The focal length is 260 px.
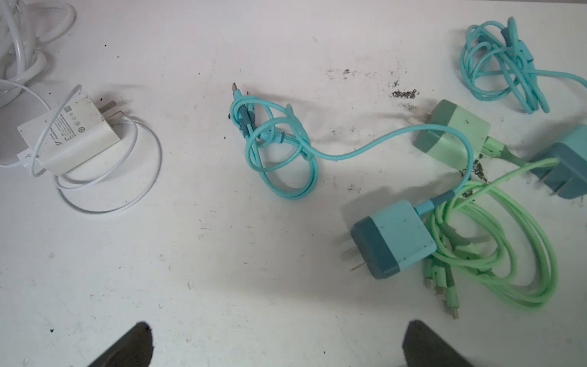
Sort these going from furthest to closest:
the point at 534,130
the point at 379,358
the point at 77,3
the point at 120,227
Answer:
the point at 77,3 → the point at 534,130 → the point at 120,227 → the point at 379,358

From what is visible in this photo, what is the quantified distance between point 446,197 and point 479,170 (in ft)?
0.204

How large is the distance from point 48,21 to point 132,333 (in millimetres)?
400

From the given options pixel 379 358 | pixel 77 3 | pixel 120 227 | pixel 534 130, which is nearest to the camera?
pixel 379 358

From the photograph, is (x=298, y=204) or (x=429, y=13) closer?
(x=298, y=204)

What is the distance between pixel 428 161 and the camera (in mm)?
241

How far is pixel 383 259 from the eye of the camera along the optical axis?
0.182 m

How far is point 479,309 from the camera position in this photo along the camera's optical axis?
7.71 inches

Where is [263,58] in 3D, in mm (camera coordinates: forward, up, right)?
(282, 129, -34)

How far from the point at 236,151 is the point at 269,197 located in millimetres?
54

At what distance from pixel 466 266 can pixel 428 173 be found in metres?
0.078

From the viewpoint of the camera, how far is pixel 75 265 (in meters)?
0.195

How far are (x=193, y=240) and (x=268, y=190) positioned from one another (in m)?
0.073

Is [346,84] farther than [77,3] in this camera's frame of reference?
No

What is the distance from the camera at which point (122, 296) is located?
18.8 centimetres

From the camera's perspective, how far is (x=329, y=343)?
183 mm

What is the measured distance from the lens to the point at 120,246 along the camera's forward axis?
20.2cm

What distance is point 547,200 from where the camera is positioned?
230 mm

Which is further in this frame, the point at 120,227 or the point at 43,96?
the point at 43,96

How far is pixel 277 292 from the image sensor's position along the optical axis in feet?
0.637

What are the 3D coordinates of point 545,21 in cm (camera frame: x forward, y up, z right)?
(31.1, 17.4, 28.8)

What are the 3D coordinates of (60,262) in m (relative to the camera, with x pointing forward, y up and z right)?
(0.196, -0.060, -0.190)

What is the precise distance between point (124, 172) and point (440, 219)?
0.273 m
